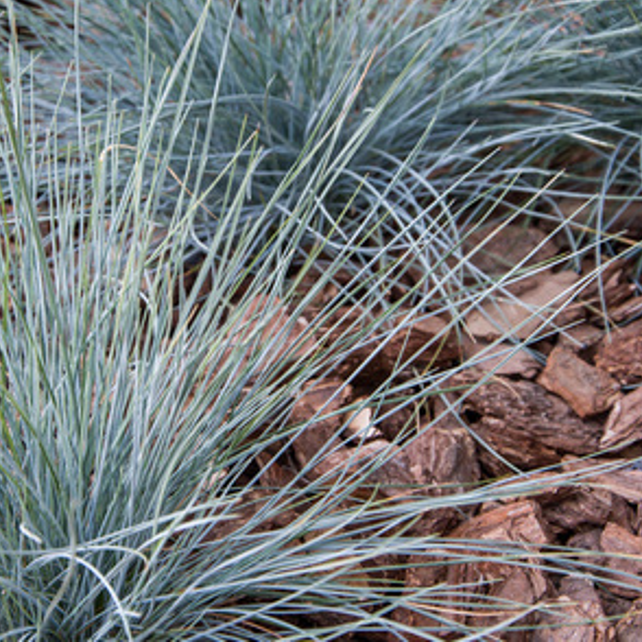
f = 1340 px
<question>How much more distant than the small wood chip at pixel 529,424 is the spot at pixel 90,22, in m? Reply in plain English.</question>
<answer>Relative to the small wood chip at pixel 529,424, the spot at pixel 90,22 is further back by 0.112 meters.</answer>
<question>Camera distance of the red-brown bark chip at pixel 579,383, in m? Reply in plain English.</question>
<answer>The distance between the lens and the red-brown bark chip at pixel 579,383 is 0.591 meters.</answer>
<question>Distance from the small wood chip at pixel 529,424 to the red-brown bark chip at pixel 579,383, in m? Reply in plain English.</question>
<answer>The actual distance between the red-brown bark chip at pixel 579,383 and the small wood chip at pixel 529,424 is close to 0.034 meters.</answer>
<question>What depth does the camera see the spot at pixel 212,357 at, in m? Reply in plain English.</question>
<answer>The distance between the lens and the spot at pixel 212,357 is 0.506 meters.</answer>
<question>Report the depth value at the spot at pixel 612,357. Measure in m. Reply in plain English.</question>
<answer>From the viewpoint of this photo, the spot at pixel 612,357 is 0.602 meters away.</answer>
